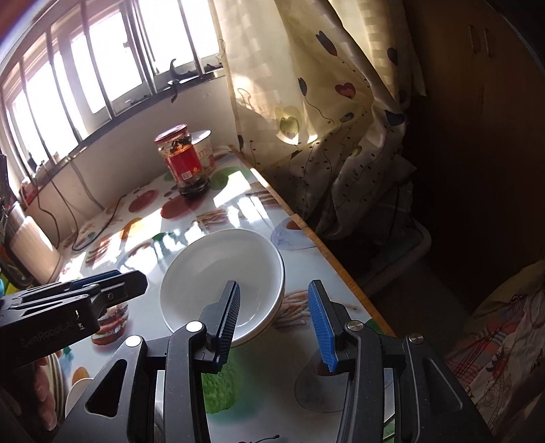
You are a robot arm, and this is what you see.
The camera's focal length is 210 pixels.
How far is the spot at pixel x=243, y=257 from where the picture was taken? -> The distance from the camera to the spot at pixel x=243, y=257 is 18 cm.
State how much farther from the camera the spot at pixel x=227, y=66 is than the spot at pixel x=309, y=325. -> The range offset of the spot at pixel x=227, y=66 beyond the spot at pixel x=309, y=325 is 20 cm.
Find the distance between the spot at pixel x=243, y=111 and the camera. -> In camera coordinates, the spot at pixel x=243, y=111 has a depth of 44 cm.
What's the length of the vector from the spot at pixel x=227, y=66 to the spot at pixel x=243, y=257? -> Straight-line distance, the spot at pixel x=227, y=66 to the spot at pixel x=243, y=257: 46 cm.
Depth estimate for the spot at pixel x=368, y=315, please. -> Along the camera's viewing axis, the spot at pixel x=368, y=315 is 17 cm out.
What is the true 3D distance from the spot at pixel x=338, y=333 to the spot at pixel x=198, y=150? -> In the real scene, the spot at pixel x=338, y=333 and the spot at pixel x=198, y=150 are separated by 41 cm, point to point.
